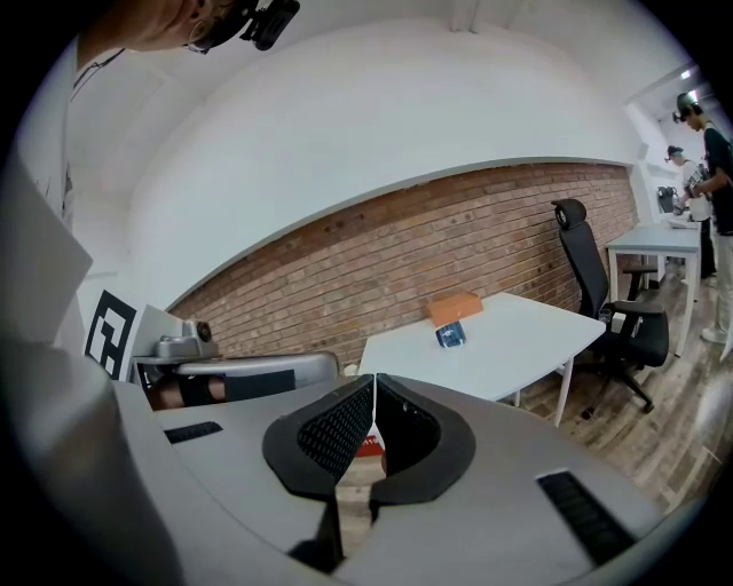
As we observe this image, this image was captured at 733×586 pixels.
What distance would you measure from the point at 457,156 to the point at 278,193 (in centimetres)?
87.2

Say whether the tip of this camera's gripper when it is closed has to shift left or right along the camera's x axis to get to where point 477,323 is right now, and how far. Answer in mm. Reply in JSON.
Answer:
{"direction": "right", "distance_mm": 441}

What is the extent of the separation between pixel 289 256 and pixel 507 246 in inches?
48.55

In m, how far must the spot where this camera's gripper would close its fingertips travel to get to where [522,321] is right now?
0.688

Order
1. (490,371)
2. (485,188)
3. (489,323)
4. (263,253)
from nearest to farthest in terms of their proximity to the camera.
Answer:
(490,371), (489,323), (485,188), (263,253)

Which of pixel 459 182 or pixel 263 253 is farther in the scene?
pixel 263 253

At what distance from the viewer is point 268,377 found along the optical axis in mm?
89

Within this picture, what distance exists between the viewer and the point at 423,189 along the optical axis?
0.808 m

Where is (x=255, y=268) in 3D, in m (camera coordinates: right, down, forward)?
(-0.721, -0.140, 0.954)

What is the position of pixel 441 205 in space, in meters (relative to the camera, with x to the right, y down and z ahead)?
(0.361, -0.445, 0.811)

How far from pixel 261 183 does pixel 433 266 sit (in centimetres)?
98.5

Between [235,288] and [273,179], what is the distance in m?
0.750

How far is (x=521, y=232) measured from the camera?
30.68 inches

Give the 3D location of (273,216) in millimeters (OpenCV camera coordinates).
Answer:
(-486, -365, 747)

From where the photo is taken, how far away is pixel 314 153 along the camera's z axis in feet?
2.223

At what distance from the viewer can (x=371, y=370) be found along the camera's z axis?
23.94 inches

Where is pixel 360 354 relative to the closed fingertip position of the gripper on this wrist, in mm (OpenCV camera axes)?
(-61, 312, 853)

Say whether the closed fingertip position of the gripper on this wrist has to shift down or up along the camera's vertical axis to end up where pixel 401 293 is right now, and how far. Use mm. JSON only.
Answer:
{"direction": "up", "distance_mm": 39}

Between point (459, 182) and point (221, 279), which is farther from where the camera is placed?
point (221, 279)

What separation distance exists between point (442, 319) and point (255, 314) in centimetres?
110.1

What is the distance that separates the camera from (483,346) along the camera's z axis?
488mm

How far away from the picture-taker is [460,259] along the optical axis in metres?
0.839

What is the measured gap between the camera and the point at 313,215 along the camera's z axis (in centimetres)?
75.8

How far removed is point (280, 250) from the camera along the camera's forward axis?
3.029ft

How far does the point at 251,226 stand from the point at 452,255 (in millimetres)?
1059

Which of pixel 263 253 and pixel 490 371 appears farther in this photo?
pixel 263 253

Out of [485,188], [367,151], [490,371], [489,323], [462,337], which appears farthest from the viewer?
[485,188]
